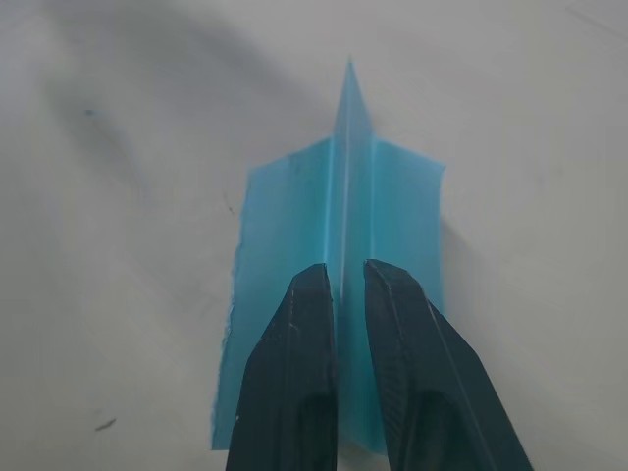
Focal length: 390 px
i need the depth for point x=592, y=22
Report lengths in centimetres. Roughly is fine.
20 cm from the camera.

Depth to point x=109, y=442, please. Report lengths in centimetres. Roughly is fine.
Roughly 11 cm.

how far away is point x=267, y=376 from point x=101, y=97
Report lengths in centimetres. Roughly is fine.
Looks like 19 cm.

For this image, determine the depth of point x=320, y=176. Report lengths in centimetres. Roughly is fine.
Approximately 14 cm.

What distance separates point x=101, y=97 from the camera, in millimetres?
Point x=101, y=97 sits about 193 mm away.

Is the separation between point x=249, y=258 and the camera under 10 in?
yes

